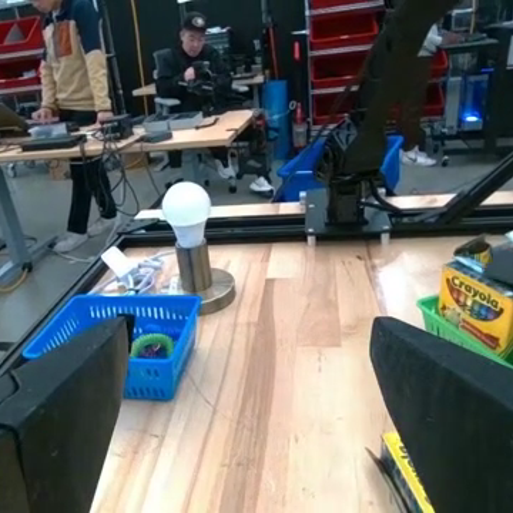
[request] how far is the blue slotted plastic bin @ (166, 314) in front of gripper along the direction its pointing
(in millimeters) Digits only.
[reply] 356
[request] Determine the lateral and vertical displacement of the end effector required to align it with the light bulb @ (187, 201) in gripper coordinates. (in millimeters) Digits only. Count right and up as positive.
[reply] [-40, -64]
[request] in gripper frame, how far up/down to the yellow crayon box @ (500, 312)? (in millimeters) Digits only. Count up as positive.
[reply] -77
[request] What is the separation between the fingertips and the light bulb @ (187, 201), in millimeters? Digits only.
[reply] 439
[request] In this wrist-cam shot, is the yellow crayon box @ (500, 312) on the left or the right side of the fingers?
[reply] right
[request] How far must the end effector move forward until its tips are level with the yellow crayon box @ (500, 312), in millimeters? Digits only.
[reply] 170
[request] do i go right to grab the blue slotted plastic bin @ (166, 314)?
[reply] No
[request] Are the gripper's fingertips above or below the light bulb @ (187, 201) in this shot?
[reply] Below
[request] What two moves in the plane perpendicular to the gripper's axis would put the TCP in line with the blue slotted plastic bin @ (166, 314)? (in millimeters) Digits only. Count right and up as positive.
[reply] [-61, -171]
